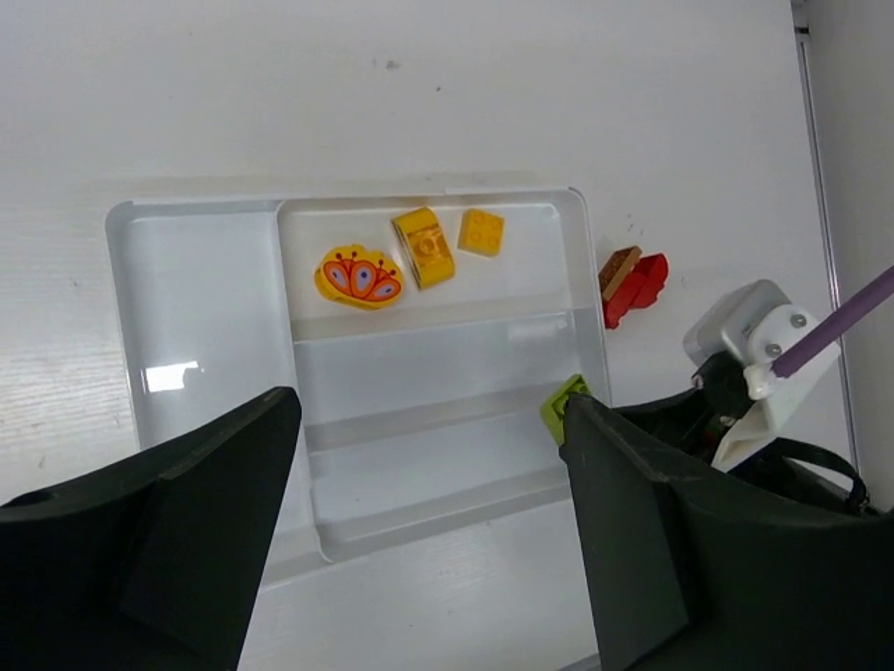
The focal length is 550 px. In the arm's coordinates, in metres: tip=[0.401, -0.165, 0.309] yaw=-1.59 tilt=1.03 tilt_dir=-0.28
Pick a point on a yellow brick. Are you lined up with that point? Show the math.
Yellow brick: pixel (425, 248)
Spot straight below the gripper: (290, 395)
Offset right in the picture ≈ 0.097 m
Offset up in the picture ≈ 0.118 m
Picture right, in the arm's axes = (cos(yaw), sin(yaw)) = (cos(-1.59), sin(-1.59)) = (-0.019, -1.000)
Picture up, in the arm's axes = (-sin(yaw), cos(yaw)) = (1.000, -0.019)
Move = offset right * picture right + offset up * picture up = 0.097 * (-0.019, -1.000) + 0.118 * (1.000, -0.019) = (0.116, -0.099) m
Target = tip + move = (0.401, -0.165) + (0.116, -0.099) = (0.517, -0.264) m
Length of the move = sqrt(0.116^2 + (-0.099)^2) = 0.153 m
Lined up (within 0.02 m)? 0.153 >= 0.02, so no
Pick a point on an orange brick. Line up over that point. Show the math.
Orange brick: pixel (618, 266)
Spot straight below the gripper: (290, 395)
Offset right in the picture ≈ 0.290 m
Offset up in the picture ≈ 0.123 m
Picture right, in the arm's axes = (cos(yaw), sin(yaw)) = (cos(-1.59), sin(-1.59)) = (-0.019, -1.000)
Picture up, in the arm's axes = (-sin(yaw), cos(yaw)) = (1.000, -0.019)
Move = offset right * picture right + offset up * picture up = 0.290 * (-0.019, -1.000) + 0.123 * (1.000, -0.019) = (0.117, -0.292) m
Target = tip + move = (0.401, -0.165) + (0.117, -0.292) = (0.518, -0.457) m
Length of the move = sqrt(0.117^2 + (-0.292)^2) = 0.315 m
Lined up before the move (within 0.02 m)? 0.315 >= 0.02, so no
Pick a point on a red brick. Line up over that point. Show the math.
Red brick: pixel (643, 288)
Spot straight below the gripper: (290, 395)
Offset right in the picture ≈ 0.309 m
Offset up in the picture ≈ 0.101 m
Picture right, in the arm's axes = (cos(yaw), sin(yaw)) = (cos(-1.59), sin(-1.59)) = (-0.019, -1.000)
Picture up, in the arm's axes = (-sin(yaw), cos(yaw)) = (1.000, -0.019)
Move = offset right * picture right + offset up * picture up = 0.309 * (-0.019, -1.000) + 0.101 * (1.000, -0.019) = (0.095, -0.311) m
Target = tip + move = (0.401, -0.165) + (0.095, -0.311) = (0.496, -0.476) m
Length of the move = sqrt(0.095^2 + (-0.311)^2) = 0.325 m
Lined up before the move (within 0.02 m)? 0.325 >= 0.02, so no
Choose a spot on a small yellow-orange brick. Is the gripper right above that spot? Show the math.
Small yellow-orange brick: pixel (481, 232)
Spot straight below the gripper: (290, 395)
Offset right in the picture ≈ 0.145 m
Offset up in the picture ≈ 0.136 m
Picture right, in the arm's axes = (cos(yaw), sin(yaw)) = (cos(-1.59), sin(-1.59)) = (-0.019, -1.000)
Picture up, in the arm's axes = (-sin(yaw), cos(yaw)) = (1.000, -0.019)
Move = offset right * picture right + offset up * picture up = 0.145 * (-0.019, -1.000) + 0.136 * (1.000, -0.019) = (0.133, -0.148) m
Target = tip + move = (0.401, -0.165) + (0.133, -0.148) = (0.534, -0.313) m
Length of the move = sqrt(0.133^2 + (-0.148)^2) = 0.199 m
Lined up (within 0.02 m)? 0.199 >= 0.02, so no
